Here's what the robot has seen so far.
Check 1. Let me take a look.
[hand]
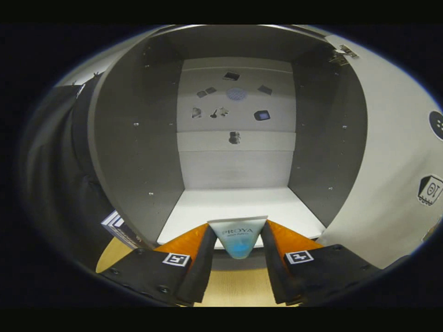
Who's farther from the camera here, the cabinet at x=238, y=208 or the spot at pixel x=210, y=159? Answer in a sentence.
Between the cabinet at x=238, y=208 and the spot at pixel x=210, y=159, the more distant from the lens is the spot at pixel x=210, y=159.
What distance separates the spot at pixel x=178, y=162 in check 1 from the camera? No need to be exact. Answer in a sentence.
The range from the camera to the spot at pixel x=178, y=162 in check 1 is 21 in.
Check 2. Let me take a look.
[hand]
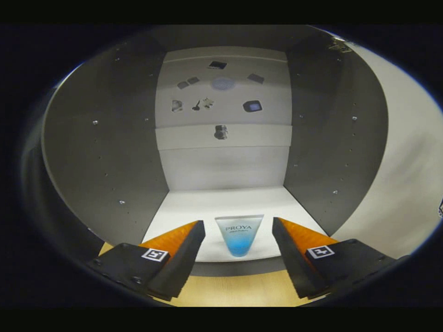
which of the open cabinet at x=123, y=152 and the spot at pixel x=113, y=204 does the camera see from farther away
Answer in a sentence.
Between the spot at pixel x=113, y=204 and the open cabinet at x=123, y=152, the one that lies farther from the camera is the open cabinet at x=123, y=152.
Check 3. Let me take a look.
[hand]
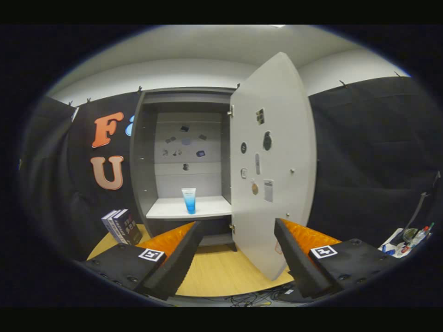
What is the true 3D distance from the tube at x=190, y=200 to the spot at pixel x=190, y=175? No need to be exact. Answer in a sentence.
Measured point to point, the tube at x=190, y=200 and the spot at pixel x=190, y=175 are 13 in apart.
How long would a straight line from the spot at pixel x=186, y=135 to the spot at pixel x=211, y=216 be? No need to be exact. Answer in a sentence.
The distance of the spot at pixel x=186, y=135 from the spot at pixel x=211, y=216 is about 20 in.
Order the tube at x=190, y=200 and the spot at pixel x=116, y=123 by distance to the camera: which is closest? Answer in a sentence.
For the tube at x=190, y=200 versus the spot at pixel x=116, y=123, closer to the camera is the tube at x=190, y=200.
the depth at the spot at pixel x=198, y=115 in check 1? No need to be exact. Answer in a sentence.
From the lens, the spot at pixel x=198, y=115 in check 1 is about 20 in away.
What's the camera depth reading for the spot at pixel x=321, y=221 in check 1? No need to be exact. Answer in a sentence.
The photo places the spot at pixel x=321, y=221 in check 1 at a depth of 13 in.
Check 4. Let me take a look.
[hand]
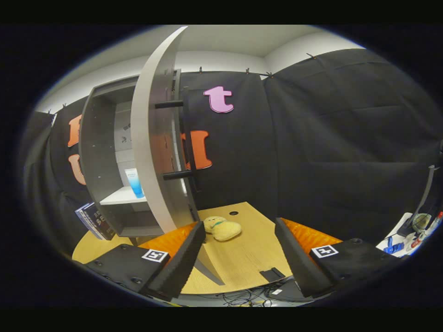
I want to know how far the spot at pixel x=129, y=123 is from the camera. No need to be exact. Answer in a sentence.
The z-distance from the camera to the spot at pixel x=129, y=123 is 30 in.
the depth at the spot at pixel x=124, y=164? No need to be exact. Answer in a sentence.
The estimated depth of the spot at pixel x=124, y=164 from the camera is 30 in.
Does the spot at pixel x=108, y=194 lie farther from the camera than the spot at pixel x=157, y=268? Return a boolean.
True
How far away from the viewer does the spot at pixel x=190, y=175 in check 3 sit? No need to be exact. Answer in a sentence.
The distance from the camera to the spot at pixel x=190, y=175 in check 3 is 37 in.
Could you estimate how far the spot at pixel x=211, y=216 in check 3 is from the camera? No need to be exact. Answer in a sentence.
The spot at pixel x=211, y=216 in check 3 appears at a camera distance of 26 in.
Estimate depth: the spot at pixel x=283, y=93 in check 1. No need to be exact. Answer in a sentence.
In camera coordinates, the spot at pixel x=283, y=93 in check 1 has a depth of 18 in.
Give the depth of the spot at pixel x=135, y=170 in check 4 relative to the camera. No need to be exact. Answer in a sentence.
Looking through the camera, the spot at pixel x=135, y=170 in check 4 is about 20 in away.
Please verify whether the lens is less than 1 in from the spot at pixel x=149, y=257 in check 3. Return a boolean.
False
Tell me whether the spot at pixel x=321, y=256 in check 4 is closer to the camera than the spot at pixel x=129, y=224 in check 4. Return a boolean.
True
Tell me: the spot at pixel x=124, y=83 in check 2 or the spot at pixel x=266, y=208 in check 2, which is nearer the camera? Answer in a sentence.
Of the spot at pixel x=124, y=83 in check 2 and the spot at pixel x=266, y=208 in check 2, the camera is closer to the spot at pixel x=124, y=83 in check 2.
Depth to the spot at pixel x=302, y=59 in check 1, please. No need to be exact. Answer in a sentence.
From the lens, the spot at pixel x=302, y=59 in check 1 is about 13 in away.
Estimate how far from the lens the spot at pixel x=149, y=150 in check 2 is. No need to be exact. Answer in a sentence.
Looking through the camera, the spot at pixel x=149, y=150 in check 2 is about 15 in away.
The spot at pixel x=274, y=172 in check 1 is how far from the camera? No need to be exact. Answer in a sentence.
From the lens, the spot at pixel x=274, y=172 in check 1 is about 22 in away.
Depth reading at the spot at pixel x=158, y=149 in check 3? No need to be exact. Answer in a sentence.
From where the picture was taken, the spot at pixel x=158, y=149 in check 3 is about 34 in away.
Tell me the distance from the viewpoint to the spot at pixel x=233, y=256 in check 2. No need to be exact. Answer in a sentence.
The camera sees the spot at pixel x=233, y=256 in check 2 at a depth of 10 in.
